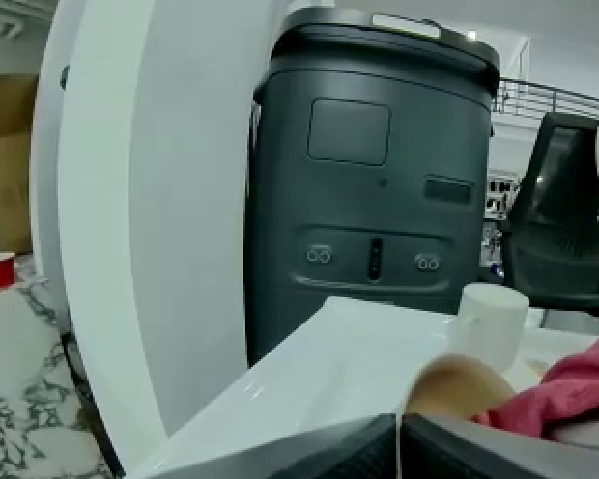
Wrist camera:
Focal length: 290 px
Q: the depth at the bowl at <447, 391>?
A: The bowl at <447, 391> sits about 12.7 cm away.
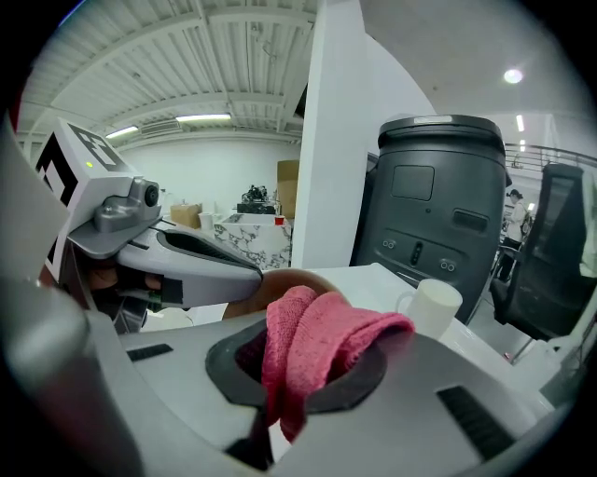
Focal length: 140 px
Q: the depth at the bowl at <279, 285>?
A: The bowl at <279, 285> sits about 13.2 cm away.
